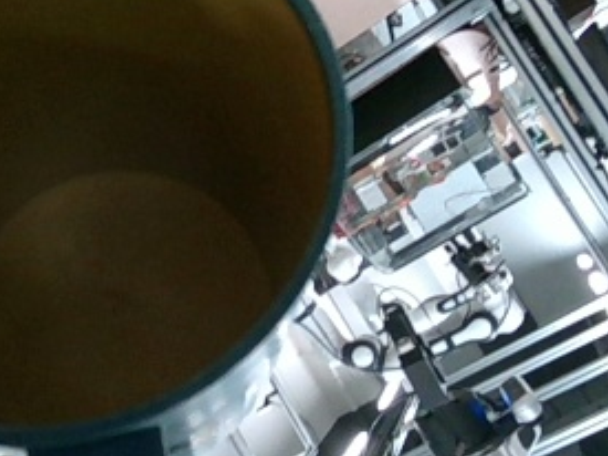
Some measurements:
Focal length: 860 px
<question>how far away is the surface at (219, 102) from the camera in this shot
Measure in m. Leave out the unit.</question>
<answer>0.160</answer>
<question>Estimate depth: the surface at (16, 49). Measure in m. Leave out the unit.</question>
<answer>0.148</answer>
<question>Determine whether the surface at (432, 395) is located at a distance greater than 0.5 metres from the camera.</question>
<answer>yes</answer>
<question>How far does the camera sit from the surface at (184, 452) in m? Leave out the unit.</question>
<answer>0.146</answer>
